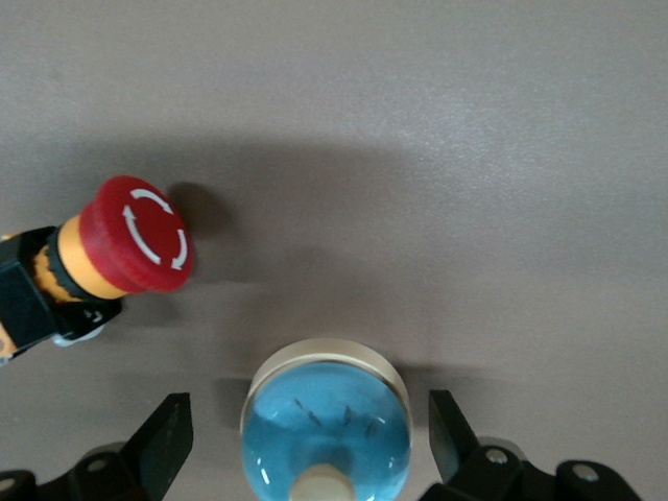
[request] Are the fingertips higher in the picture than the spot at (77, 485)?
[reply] Yes
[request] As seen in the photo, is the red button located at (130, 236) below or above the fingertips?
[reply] Above
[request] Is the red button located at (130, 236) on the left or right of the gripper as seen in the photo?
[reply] Left
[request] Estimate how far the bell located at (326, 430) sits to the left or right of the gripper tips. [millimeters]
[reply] 7 mm to the right
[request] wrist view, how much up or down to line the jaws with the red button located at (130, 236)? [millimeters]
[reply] 69 mm up
